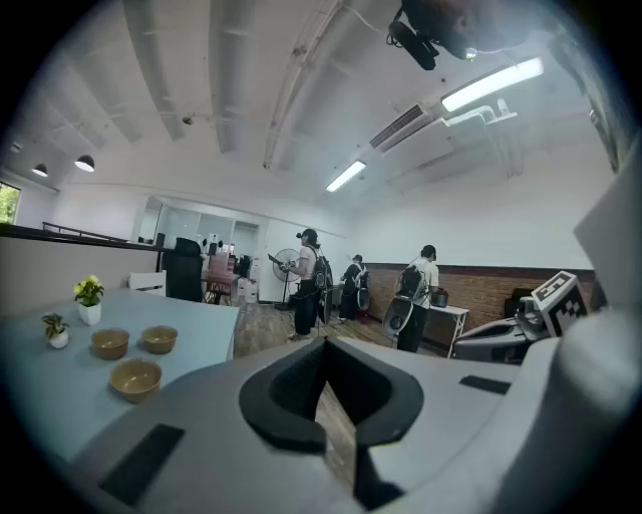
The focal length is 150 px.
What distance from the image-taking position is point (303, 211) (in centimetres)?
383.1

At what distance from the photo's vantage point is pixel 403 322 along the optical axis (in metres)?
1.53

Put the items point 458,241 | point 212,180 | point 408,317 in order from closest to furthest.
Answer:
point 408,317 < point 458,241 < point 212,180

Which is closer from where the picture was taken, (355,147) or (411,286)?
(411,286)

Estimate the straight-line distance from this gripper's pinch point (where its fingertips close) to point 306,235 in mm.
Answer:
1849

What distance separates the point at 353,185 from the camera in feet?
11.64

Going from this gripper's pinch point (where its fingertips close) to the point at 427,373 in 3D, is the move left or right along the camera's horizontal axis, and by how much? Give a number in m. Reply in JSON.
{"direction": "right", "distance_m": 0.038}

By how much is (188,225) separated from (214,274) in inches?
142.89

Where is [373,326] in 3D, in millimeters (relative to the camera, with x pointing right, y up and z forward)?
(1062, -1436, 2961)

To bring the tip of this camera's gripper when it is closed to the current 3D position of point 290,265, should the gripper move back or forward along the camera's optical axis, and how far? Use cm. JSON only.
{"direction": "forward", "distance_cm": 169.8}

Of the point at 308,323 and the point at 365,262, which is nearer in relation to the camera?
the point at 308,323

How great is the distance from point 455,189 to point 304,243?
287.8cm

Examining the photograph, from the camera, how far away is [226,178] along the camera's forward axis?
120.23 inches

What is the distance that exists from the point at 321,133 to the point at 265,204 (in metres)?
2.08

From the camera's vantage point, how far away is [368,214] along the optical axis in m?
3.99

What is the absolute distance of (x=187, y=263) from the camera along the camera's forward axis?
4.058 ft

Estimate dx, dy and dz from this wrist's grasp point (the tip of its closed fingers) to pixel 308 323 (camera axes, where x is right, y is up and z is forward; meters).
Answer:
(-0.194, -0.749, 1.673)

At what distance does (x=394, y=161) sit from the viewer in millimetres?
2426

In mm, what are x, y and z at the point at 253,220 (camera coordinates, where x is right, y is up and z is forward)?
(-2109, 1168, 4225)

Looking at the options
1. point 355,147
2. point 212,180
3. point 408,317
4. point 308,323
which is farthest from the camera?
point 212,180

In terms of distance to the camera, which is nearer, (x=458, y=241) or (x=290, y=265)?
(x=290, y=265)

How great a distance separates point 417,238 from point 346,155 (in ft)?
7.23

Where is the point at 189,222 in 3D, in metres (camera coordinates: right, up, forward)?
(-4.218, 1.158, 3.752)

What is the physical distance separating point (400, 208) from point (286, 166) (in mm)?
2880

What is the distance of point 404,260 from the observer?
2.92 meters

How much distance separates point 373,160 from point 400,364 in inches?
131.56

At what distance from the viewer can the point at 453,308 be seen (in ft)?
6.02
